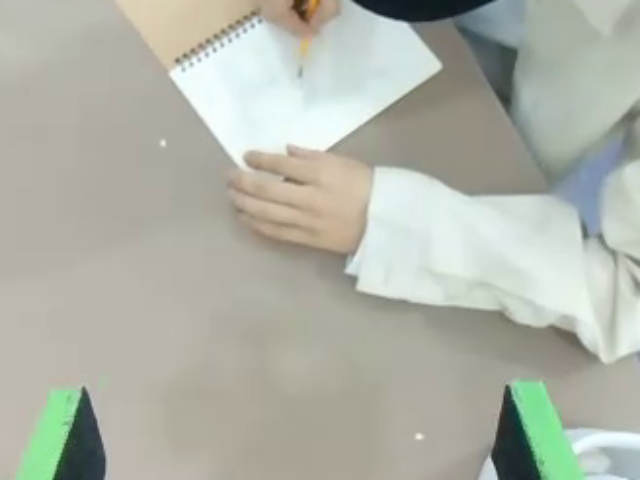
- Euclidean the spiral notebook @ <272, 41>–point <543, 276> (cm): 31
- Euclidean point <139, 203>–point <6, 377> (cm): 18
- Euclidean point <40, 295>–point <149, 438> (cm): 15
- Euclidean point <10, 157>–point <256, 41> (cm): 24
